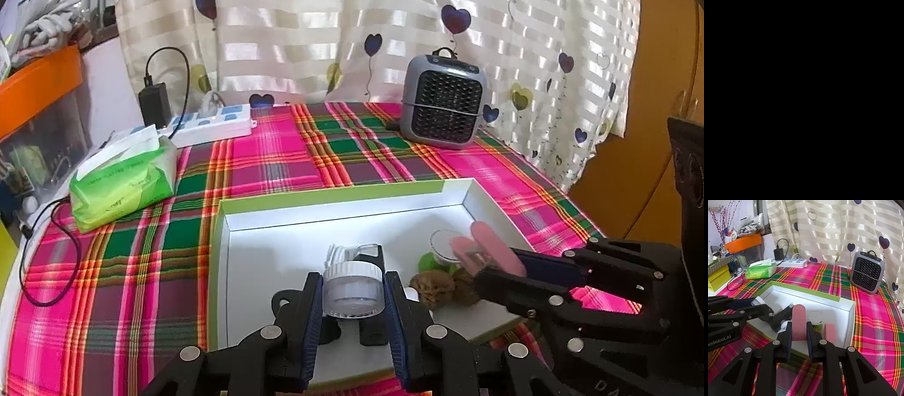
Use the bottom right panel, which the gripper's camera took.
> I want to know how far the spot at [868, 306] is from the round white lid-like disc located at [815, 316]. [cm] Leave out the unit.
18.2
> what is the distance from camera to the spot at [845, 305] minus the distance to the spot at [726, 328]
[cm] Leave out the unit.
14.9
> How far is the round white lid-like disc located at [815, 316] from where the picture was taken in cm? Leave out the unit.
16.9
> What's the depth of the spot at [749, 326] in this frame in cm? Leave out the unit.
16.1
